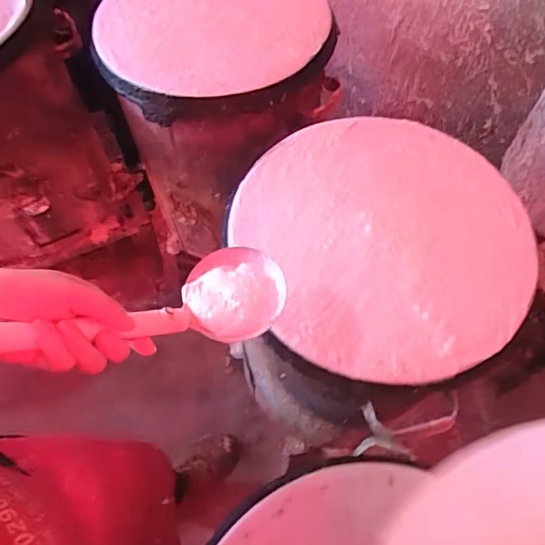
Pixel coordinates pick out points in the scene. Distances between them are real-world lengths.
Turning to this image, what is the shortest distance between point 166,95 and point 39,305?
0.47 m

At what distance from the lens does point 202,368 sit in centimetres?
129.4

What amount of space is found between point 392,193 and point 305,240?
0.14 m

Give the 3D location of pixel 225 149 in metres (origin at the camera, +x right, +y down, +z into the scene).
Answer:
(-0.077, -0.206, 0.822)

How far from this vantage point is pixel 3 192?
96.5cm

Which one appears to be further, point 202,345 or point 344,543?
point 202,345

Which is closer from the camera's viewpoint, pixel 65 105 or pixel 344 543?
pixel 344 543

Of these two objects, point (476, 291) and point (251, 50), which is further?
point (251, 50)

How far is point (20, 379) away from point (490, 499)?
128.7cm

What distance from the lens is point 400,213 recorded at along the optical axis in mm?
624

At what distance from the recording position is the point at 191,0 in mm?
813

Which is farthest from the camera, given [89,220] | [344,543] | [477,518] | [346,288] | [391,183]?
[89,220]

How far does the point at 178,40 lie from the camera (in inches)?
31.21

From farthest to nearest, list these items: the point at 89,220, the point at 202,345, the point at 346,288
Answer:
the point at 202,345, the point at 89,220, the point at 346,288

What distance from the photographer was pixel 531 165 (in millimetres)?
901

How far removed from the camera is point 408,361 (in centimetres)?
53.4

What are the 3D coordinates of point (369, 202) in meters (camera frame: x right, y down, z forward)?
(0.124, -0.090, 0.628)

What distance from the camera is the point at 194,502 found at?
1.15m

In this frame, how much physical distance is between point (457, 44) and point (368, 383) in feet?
3.10

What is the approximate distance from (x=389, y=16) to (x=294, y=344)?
97.1 cm

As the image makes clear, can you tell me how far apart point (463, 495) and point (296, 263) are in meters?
0.30

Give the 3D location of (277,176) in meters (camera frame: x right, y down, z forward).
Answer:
(0.007, -0.127, 0.651)

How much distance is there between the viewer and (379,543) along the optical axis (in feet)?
1.35
